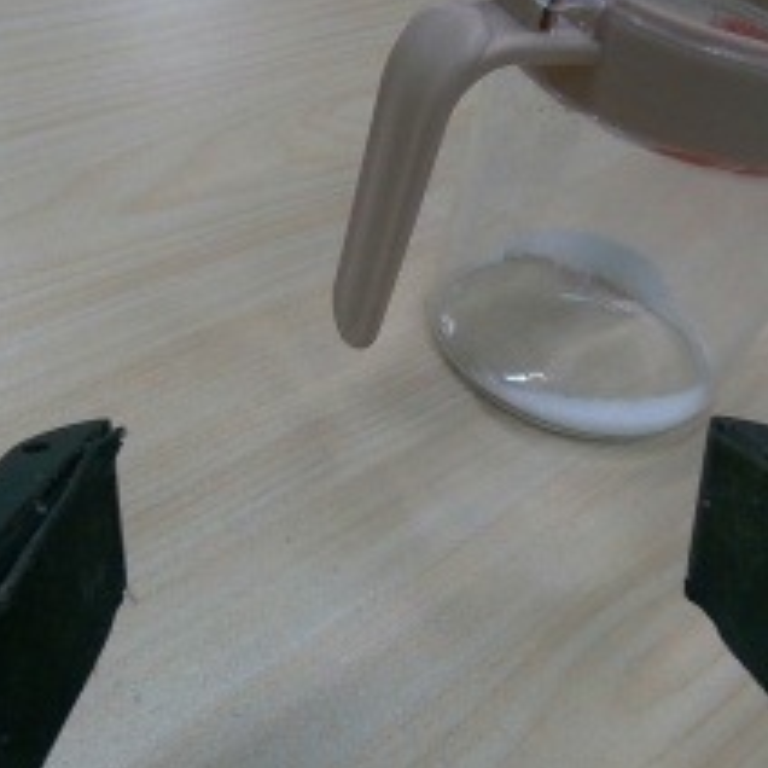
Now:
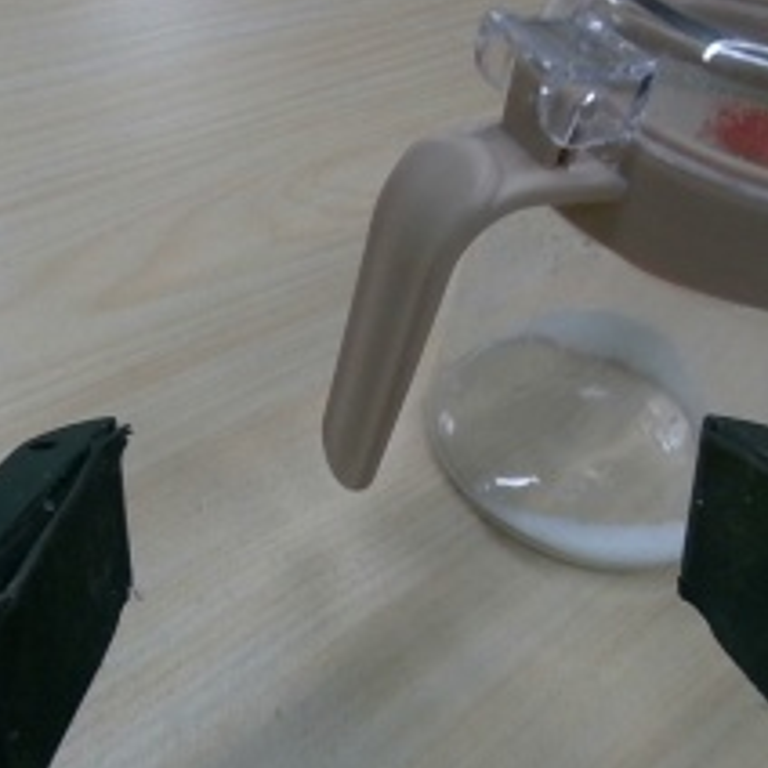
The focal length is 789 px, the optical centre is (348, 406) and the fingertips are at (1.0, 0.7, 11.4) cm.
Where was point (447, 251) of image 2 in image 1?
[442, 100]
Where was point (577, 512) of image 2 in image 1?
[564, 388]
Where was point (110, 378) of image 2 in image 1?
[139, 269]
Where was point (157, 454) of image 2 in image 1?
[180, 332]
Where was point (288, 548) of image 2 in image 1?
[299, 410]
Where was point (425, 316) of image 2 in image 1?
[424, 164]
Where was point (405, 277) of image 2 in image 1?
[407, 130]
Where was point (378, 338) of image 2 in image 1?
[385, 199]
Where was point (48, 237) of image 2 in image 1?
[81, 151]
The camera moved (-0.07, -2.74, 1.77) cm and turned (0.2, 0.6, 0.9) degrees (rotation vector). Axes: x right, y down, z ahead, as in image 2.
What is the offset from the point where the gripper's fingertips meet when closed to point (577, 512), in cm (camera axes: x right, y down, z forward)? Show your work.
In image 1: (564, 388)
Lens distortion: small
Without the rotation = (564, 388) rotated by (-0.2, -0.6, -0.9) degrees = (555, 387)
Parallax in y = 387 − 512 = -125 px
Pixels from centre = 387 − 406 = -19 px
Depth = (focal length × move down − pixels from centre × move ahead) / parallax = (789 × (-2.74) − (-19) × 1.77) / (-125) = (-2161.86 − (-33.63)) / (-125) = -2128.23 / (-125) = 17.0 cm
Right of the camera = (x − centre x) × depth / focal length = (577 − 348) × 17.0 / 789 = 4.9 cm
Down from the camera = (y − centre y) × depth / focal length = (512 − 406) × 17.0 / 789 = 2.3 cm
From the fingertips = (right, down, depth) − fingertips = (4.9, 2.3, 17.0) − (1.0, 0.7, 11.4) = (3.9, 1.6, 5.6) cm
Would the fingertips close on that exact spot? no
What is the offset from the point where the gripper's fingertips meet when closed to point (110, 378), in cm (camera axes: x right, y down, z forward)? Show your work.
In image 1: (139, 269)
Lens distortion: small
Without the rotation = (139, 269) rotated by (-0.2, -0.6, -0.9) degrees = (128, 275)
Parallax in y = 275 − 378 = -103 px
Pixels from centre = 275 − 406 = -131 px
Depth = (focal length × move down − pixels from centre × move ahead) / parallax = (789 × (-2.74) − (-131) × 1.77) / (-103) = (-2161.86 − (-231.87)) / (-103) = -1929.99 / (-103) = 18.7 cm
Right of the camera = (x − centre x) × depth / focal length = (110 − 348) × 18.7 / 789 = -5.6 cm
Down from the camera = (y − centre y) × depth / focal length = (378 − 406) × 18.7 / 789 = -0.7 cm
From the fingertips = (right, down, depth) − fingertips = (-5.6, -0.7, 18.7) − (1.0, 0.7, 11.4) = (-6.6, -1.4, 7.3) cm
Would the fingertips close on that exact spot? no
